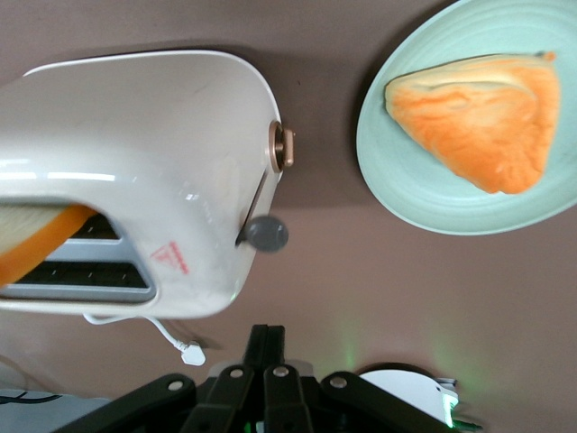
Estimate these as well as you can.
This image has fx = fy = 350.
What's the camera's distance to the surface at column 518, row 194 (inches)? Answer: approx. 11.9 in
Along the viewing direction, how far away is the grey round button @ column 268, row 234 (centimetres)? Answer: approx. 18.5 cm
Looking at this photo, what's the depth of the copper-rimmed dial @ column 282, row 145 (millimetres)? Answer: approx. 263 mm
